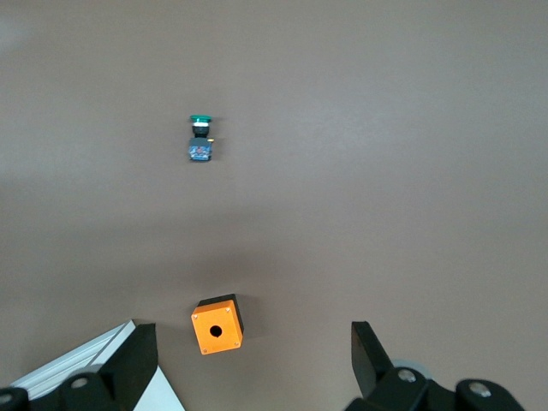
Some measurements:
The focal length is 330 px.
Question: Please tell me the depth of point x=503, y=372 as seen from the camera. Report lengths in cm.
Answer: About 64.6 cm from the camera.

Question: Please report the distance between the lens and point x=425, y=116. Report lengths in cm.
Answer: About 58.4 cm.

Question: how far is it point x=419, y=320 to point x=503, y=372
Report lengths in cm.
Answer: My estimate is 20.1 cm.

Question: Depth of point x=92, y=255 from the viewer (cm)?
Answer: 63.6 cm or so.

